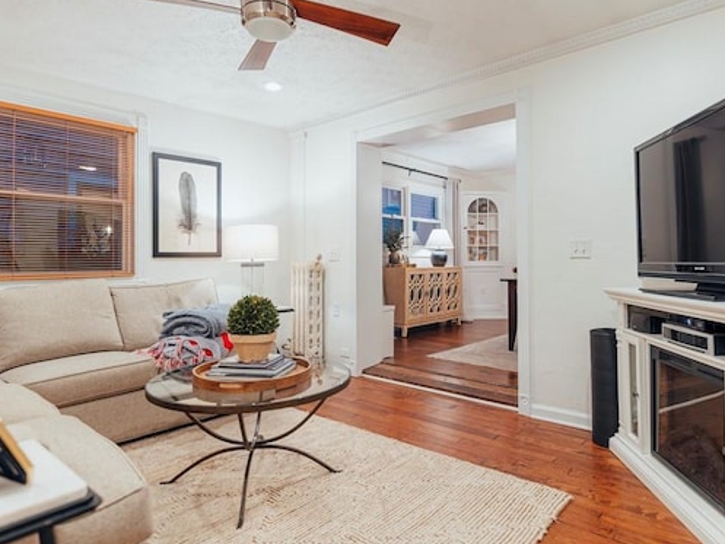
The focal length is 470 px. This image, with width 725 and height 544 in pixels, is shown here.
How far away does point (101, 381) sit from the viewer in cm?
275

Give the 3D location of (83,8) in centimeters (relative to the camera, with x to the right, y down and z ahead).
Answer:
(-151, -143, 257)

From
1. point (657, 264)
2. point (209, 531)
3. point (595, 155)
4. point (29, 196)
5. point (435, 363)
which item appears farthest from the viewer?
point (435, 363)

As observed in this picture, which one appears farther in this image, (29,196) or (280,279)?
(280,279)

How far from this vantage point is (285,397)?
201 centimetres

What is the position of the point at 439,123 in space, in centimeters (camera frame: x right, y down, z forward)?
(62, -119, 374)

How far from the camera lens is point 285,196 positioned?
16.5ft

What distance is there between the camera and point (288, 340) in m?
4.74

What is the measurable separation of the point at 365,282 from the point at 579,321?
204 cm

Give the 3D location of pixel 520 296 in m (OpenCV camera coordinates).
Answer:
(1.10, 0.17, 3.27)

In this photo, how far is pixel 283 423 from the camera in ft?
10.2

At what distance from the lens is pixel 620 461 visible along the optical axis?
248 cm

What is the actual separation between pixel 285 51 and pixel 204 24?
54 centimetres

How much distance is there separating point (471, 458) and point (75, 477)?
210 centimetres

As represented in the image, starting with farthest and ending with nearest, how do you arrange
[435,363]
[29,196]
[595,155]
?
[435,363], [29,196], [595,155]

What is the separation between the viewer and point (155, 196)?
13.5ft

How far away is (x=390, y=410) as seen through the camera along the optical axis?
3.41 meters

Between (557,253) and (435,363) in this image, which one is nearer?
(557,253)

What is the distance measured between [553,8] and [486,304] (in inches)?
224

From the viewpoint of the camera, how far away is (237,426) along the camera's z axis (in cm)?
314

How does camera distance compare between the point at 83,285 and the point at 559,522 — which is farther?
the point at 83,285

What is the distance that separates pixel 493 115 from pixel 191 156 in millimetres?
2668

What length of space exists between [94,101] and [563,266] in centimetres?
374
